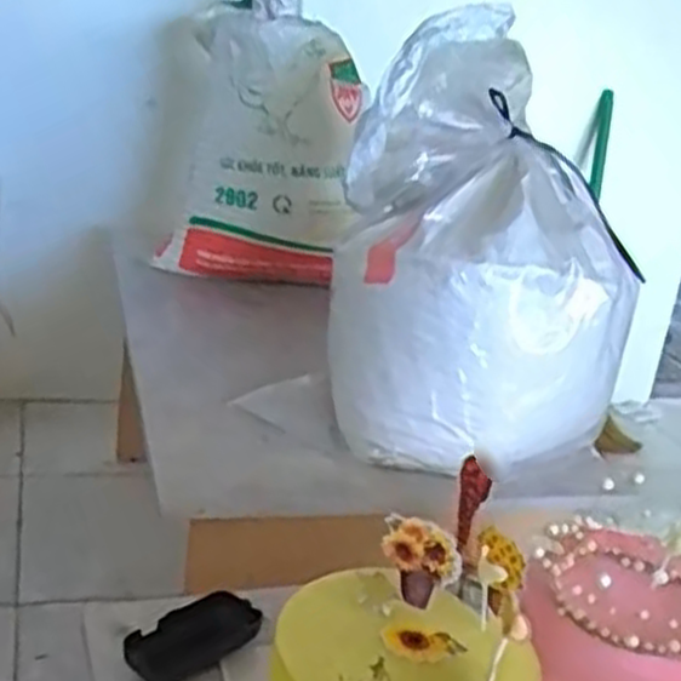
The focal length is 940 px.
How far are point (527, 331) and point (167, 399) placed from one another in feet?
1.42

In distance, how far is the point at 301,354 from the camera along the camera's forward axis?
1.43m

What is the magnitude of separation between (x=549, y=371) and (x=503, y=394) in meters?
0.06

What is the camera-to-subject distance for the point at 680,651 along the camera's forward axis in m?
0.68

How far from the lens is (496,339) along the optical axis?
1.03m

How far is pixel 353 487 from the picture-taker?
1056 millimetres

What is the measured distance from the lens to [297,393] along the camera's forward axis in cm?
121.9

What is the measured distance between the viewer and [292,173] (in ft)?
5.05

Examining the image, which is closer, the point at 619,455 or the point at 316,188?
the point at 316,188

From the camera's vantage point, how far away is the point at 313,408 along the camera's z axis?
1.20m

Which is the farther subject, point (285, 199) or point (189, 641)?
point (285, 199)

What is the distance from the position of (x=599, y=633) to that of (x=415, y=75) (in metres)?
0.68

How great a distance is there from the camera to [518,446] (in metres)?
1.08

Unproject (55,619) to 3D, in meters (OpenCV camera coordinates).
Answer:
(-0.440, 0.430, 1.447)

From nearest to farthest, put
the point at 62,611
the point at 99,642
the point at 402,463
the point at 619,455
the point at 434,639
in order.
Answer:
1. the point at 434,639
2. the point at 99,642
3. the point at 402,463
4. the point at 62,611
5. the point at 619,455

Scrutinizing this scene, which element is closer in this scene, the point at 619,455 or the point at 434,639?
the point at 434,639

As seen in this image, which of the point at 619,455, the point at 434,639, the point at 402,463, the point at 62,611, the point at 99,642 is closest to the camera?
the point at 434,639

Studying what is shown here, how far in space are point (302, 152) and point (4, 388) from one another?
1.03 m

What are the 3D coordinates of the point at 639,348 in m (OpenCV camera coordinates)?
(0.829, 0.021, 2.649)

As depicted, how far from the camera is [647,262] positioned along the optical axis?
257.9 centimetres

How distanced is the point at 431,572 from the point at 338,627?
0.250 feet

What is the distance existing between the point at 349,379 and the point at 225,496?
9.62 inches

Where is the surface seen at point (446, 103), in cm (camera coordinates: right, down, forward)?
(12.9, -28.8, 114.7)
